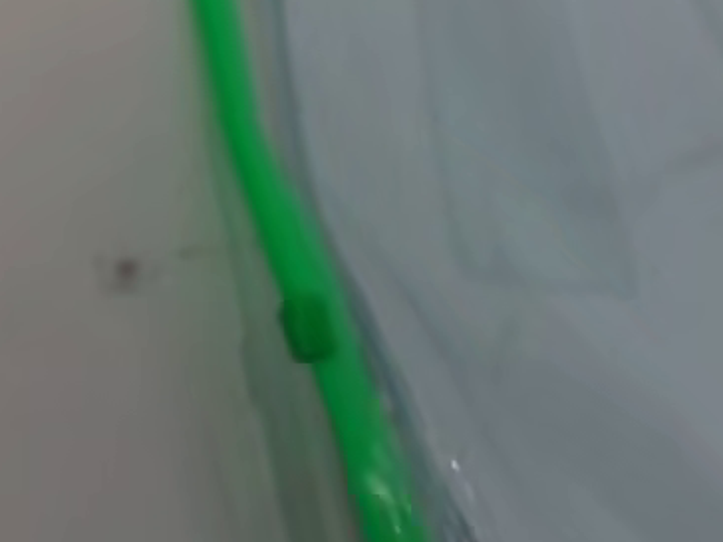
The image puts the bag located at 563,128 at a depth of 30.6 centimetres.
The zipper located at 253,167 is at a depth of 22.8 centimetres.
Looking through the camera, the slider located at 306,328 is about 22.3 centimetres away.
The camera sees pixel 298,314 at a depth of 22.3 centimetres.
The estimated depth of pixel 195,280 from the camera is 21.1 centimetres.
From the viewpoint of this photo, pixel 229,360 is 21.0 centimetres away.
